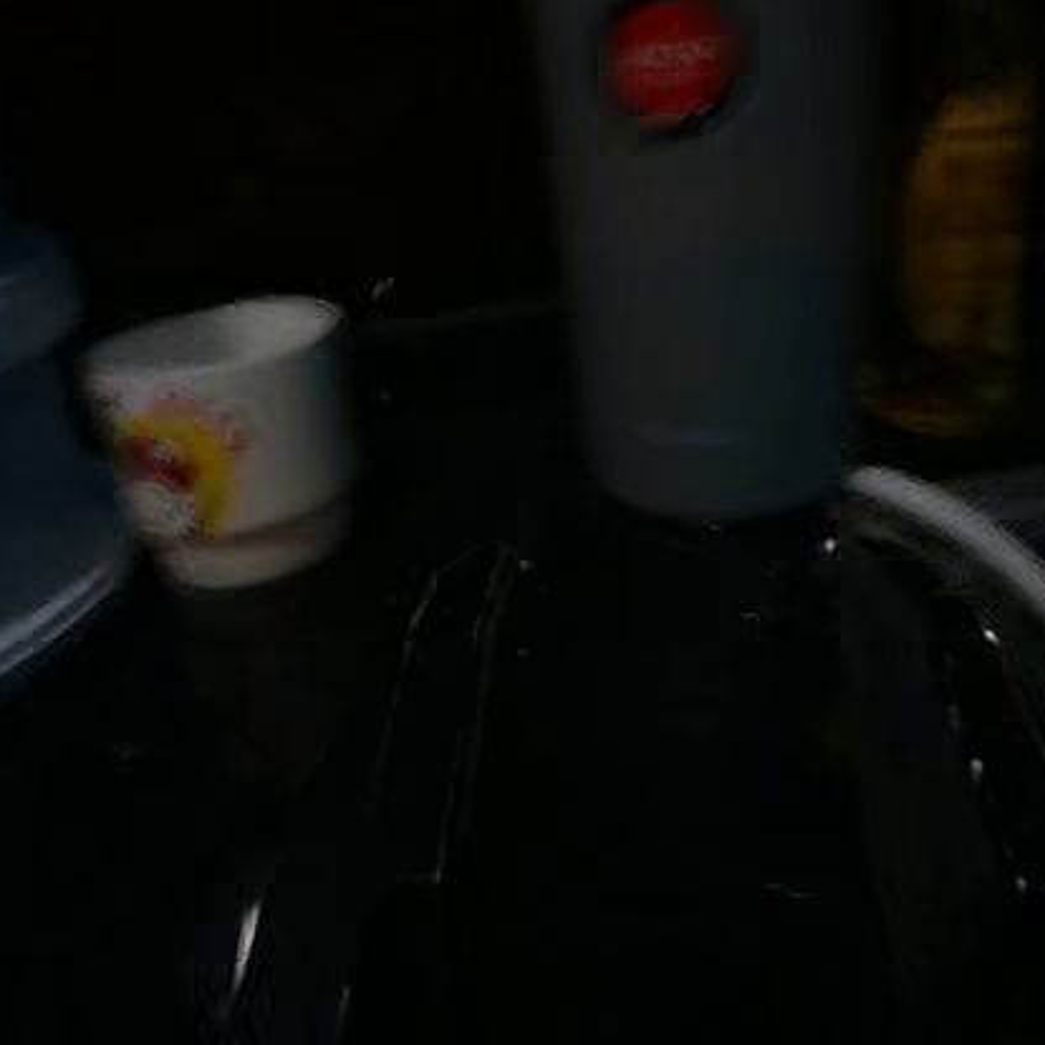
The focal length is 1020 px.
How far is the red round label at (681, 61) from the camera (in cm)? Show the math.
Real span ≈ 4.0 cm
Opposite edges: (615, 70), (737, 54)
Span in pixels = sqrt((737 - 615)^2 + (70 - 54)^2) = 123 px
Distance from the camera = focal length * real span / span in pixels = 1020 * 4.0 / 123 = 33.2 cm
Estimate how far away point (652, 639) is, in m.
0.32
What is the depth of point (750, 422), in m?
0.38
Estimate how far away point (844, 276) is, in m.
0.37
